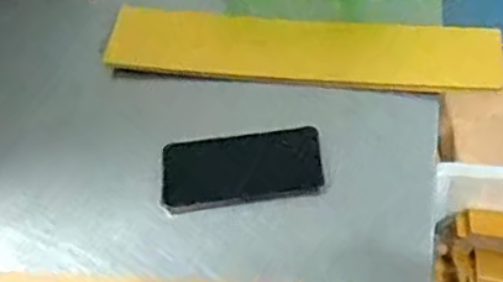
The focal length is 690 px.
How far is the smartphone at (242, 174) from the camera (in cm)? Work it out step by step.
Edges: (161, 179), (321, 159)
Real size parallel to the image plane: about 16.1 cm
Size in the image = sqrt((321 - 161)^2 + (179 - 159)^2) = 161 px
Distance from the camera = focal length * real size / size in the image = 690 * 16.1 / 161 = 69.0 cm
